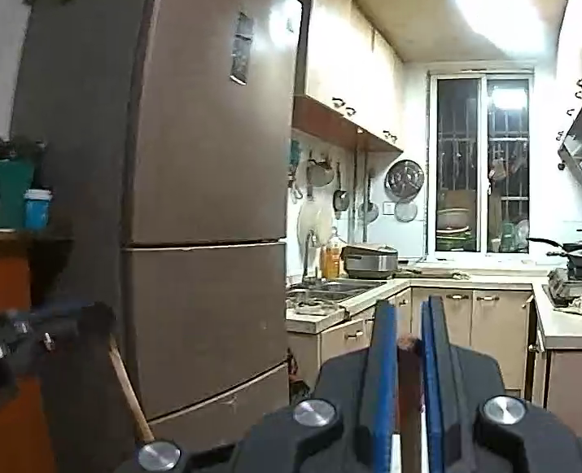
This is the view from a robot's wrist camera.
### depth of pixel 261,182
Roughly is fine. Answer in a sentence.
The depth of pixel 261,182 is 1.3 m.

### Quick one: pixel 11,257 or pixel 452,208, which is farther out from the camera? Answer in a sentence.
Of pixel 452,208 and pixel 11,257, the one sitting further away is pixel 452,208.

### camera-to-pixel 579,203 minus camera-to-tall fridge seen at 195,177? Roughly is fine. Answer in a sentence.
Relative to the camera, pixel 579,203 is deeper than the tall fridge seen at 195,177 by 1.9 m.

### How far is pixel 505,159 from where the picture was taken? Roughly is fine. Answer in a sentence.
From where the picture was taken, pixel 505,159 is about 3.3 m away.

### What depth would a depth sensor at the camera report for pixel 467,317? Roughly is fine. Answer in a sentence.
The distance between the lens and pixel 467,317 is 2.9 m.

